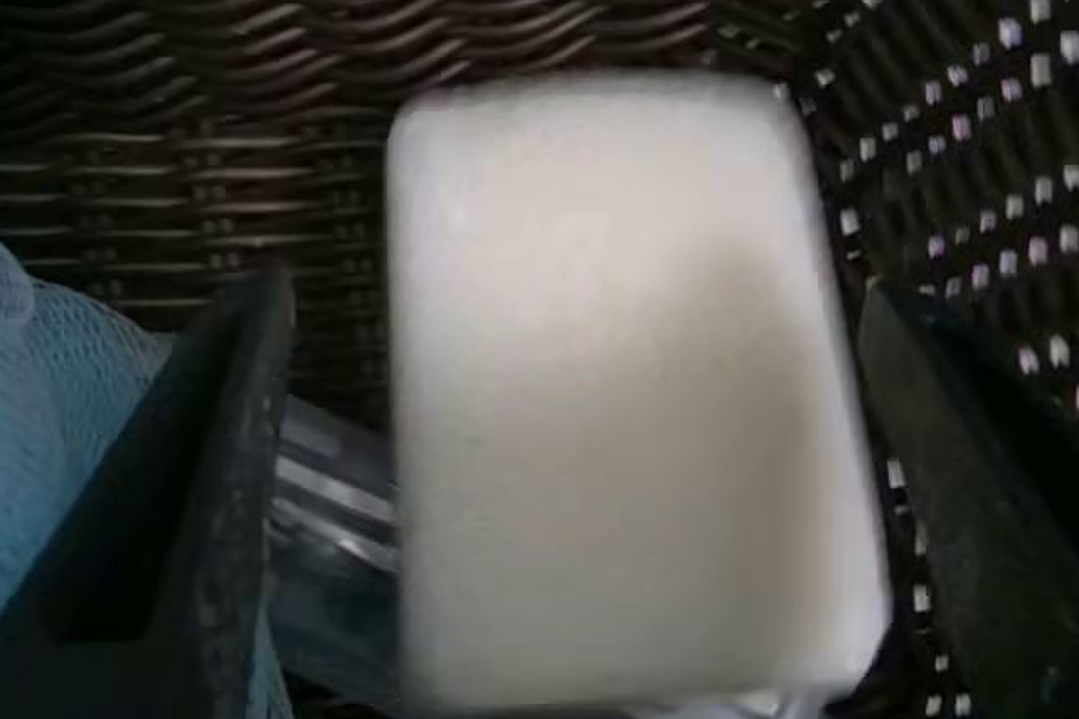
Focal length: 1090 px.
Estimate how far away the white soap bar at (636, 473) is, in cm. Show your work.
True size ≈ 9.1 cm
Edge pixels: (609, 75), (652, 698)
Size in the image = √((652 - 609)² + (698 - 75)²) = 624 px
Distance from the camera = focal length · true size / size in the image = 1090 · 9.1 / 624 = 15.9 cm
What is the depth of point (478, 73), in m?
0.188
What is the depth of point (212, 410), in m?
0.098
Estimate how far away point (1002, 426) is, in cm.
9.7
